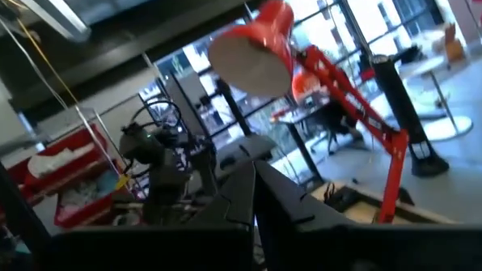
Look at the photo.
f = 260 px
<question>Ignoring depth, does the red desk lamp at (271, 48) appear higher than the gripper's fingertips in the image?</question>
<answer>yes</answer>
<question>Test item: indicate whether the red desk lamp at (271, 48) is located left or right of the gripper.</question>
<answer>right</answer>
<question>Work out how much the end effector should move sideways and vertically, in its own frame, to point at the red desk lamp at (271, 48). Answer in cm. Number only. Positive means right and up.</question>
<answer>[3.9, 3.1]</answer>
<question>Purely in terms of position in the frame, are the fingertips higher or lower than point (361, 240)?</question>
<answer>higher</answer>
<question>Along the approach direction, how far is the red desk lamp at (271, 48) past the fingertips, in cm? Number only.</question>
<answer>24.2</answer>
